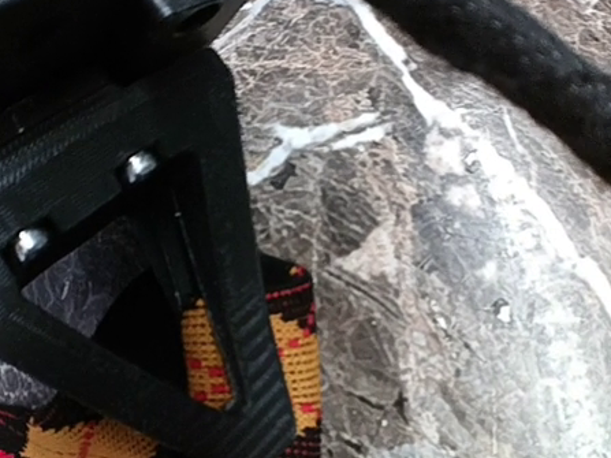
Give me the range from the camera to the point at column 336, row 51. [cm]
The depth is 13.9cm.
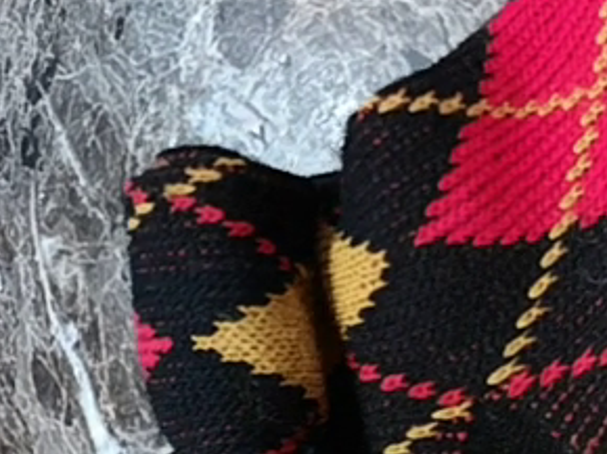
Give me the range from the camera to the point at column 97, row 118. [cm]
The depth is 14.6cm.
